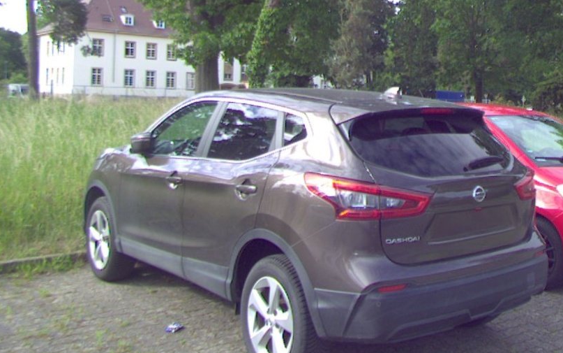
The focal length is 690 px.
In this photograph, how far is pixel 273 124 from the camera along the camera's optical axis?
4.33 metres

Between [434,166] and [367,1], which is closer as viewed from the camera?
[434,166]

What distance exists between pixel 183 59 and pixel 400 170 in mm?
28558

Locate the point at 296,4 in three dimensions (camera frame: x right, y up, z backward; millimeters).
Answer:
(685, 7177, -29889)

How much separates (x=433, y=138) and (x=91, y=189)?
3.23 metres

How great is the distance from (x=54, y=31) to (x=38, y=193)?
37872 mm

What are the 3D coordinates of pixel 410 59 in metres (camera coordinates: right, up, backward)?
(10.79, 9.34, -56.68)

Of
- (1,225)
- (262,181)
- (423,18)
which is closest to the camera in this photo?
(262,181)

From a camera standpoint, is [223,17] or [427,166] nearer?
[427,166]

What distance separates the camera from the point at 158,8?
1365 inches

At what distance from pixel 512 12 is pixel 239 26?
58.1 feet

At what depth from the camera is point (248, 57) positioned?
29.1 metres

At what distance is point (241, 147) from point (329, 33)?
1101 inches

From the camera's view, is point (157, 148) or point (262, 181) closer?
point (262, 181)

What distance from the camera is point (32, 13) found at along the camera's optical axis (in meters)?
42.7

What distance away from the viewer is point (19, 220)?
7004mm

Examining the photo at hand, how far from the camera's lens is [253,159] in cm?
429

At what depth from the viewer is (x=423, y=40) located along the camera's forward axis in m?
56.1

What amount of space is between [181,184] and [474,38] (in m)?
54.5

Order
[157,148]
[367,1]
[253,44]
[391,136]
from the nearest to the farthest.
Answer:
[391,136] → [157,148] → [367,1] → [253,44]

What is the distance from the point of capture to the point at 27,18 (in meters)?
42.5

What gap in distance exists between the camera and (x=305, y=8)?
2989 centimetres

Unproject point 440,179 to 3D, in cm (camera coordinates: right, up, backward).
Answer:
(94, -2, -403)
